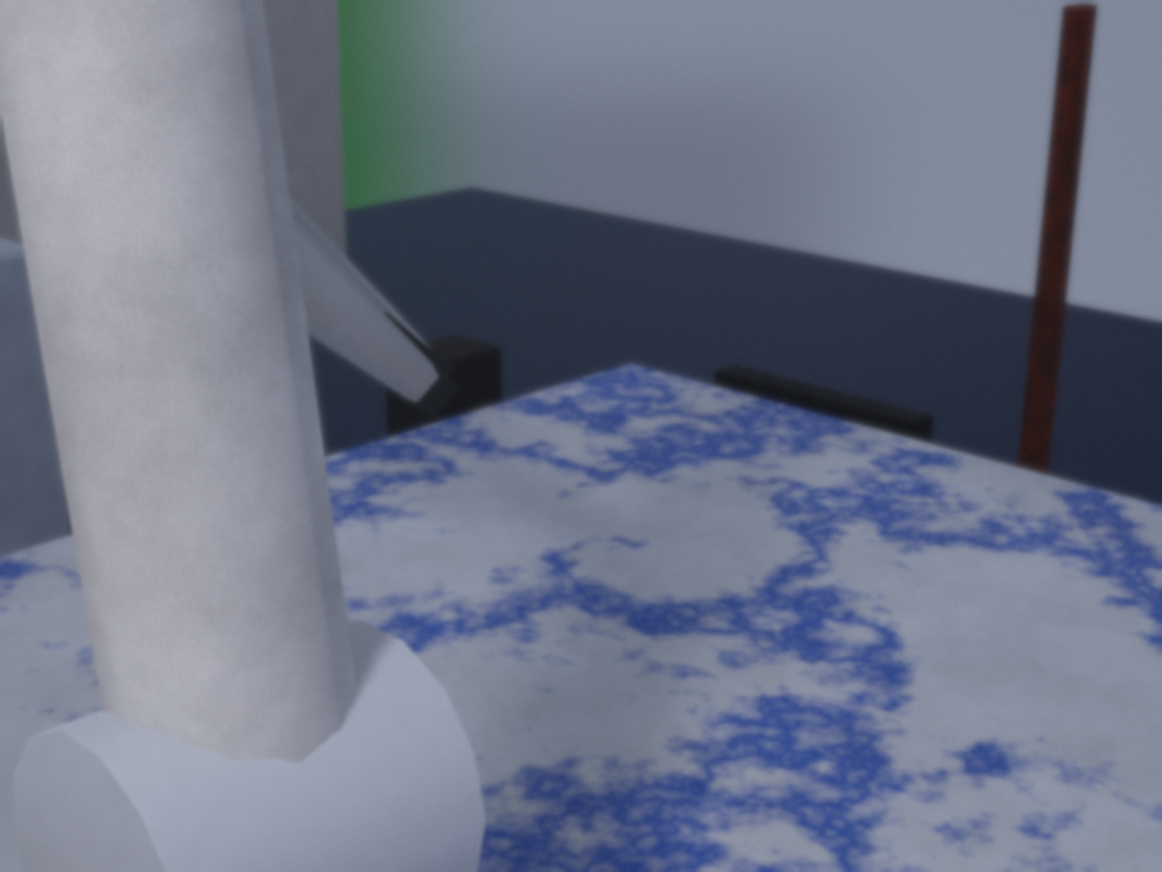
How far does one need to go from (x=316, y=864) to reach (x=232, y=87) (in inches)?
7.41

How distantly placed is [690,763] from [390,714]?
1.091 ft

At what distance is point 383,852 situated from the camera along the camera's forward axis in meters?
0.432

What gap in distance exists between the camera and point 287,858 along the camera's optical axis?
0.412m

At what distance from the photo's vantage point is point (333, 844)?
421mm

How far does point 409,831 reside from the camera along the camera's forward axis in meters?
0.437

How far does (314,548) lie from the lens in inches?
16.60

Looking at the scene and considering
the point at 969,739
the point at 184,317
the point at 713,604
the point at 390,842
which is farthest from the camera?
the point at 713,604

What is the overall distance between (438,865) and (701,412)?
795 millimetres

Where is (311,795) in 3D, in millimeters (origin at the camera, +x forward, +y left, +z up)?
(420, 67, -89)

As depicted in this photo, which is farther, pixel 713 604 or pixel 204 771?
pixel 713 604

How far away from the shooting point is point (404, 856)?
436mm

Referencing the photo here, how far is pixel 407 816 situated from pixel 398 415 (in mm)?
2270

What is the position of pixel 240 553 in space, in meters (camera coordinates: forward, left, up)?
(0.407, 0.082, -0.028)

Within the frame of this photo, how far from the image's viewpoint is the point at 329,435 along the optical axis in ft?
12.298

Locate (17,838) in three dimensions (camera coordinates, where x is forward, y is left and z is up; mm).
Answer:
(451, 150, -107)

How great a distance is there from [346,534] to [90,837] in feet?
1.916

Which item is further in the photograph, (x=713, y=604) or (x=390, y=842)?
(x=713, y=604)

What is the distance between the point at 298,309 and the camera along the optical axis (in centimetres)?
41.9

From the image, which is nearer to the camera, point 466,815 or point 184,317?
point 184,317

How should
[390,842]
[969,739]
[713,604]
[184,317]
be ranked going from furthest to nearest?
1. [713,604]
2. [969,739]
3. [390,842]
4. [184,317]

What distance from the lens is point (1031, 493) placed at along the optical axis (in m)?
1.073
